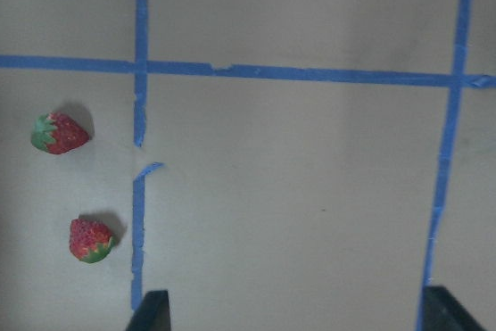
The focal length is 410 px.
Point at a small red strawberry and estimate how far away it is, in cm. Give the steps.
Position in the image: (57, 134)
Edges: (54, 153), (67, 116)
Apparent size = sqrt((67 - 54)^2 + (153 - 116)^2) = 39 px
Physical size ≈ 2.9 cm
Depth = focal length * physical size / apparent size = 410 * 2.9 / 39 = 30.5 cm
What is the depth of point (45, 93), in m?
0.327
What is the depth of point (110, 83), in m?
0.325
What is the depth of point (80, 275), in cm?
35.0
